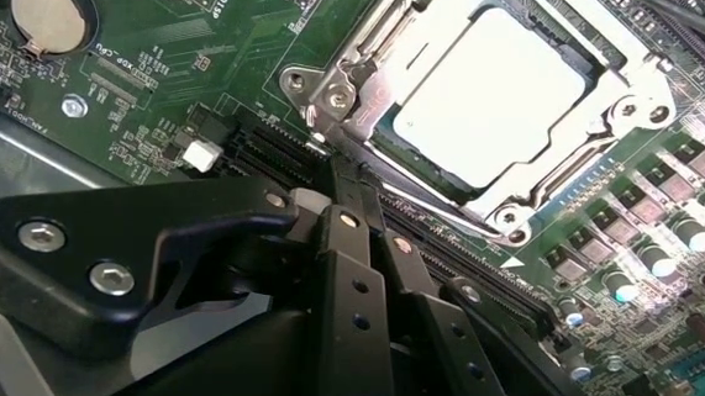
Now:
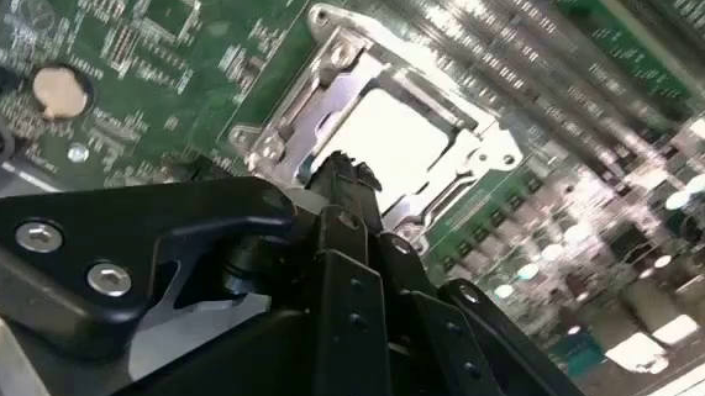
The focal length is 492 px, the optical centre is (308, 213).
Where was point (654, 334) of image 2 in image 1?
out of view
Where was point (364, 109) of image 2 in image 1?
[474, 39]
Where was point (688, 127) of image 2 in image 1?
out of view
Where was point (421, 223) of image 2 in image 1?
[529, 204]
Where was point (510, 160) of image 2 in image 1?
[662, 115]
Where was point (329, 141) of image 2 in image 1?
[419, 87]
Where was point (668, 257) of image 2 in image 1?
out of view
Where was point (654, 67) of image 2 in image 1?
out of view
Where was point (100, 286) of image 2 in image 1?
on the gripper
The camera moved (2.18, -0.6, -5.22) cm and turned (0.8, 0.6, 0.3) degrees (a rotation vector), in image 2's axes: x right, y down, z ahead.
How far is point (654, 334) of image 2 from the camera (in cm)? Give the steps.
In image 1: out of view, so can't triangulate
Depth by eye ≈ 21.0 cm
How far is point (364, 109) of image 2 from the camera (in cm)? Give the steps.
In image 1: (474, 39)
Lens distortion: small
Corrected for the turn = (474, 39) rotated by (-0.8, -0.6, -0.3) degrees = (467, 46)
Shift in x = 467 - 364 = 103 px
Pixels from centre = 467 - 308 = 159 px
Depth = (focal length · move right - pixels from centre · move ahead) / shift = (492 · 2.18 - 159 · (-5.22)) / 103 = (1072.56 - (-829.98)) / 103 = 1902.54 / 103 = 18.5 cm
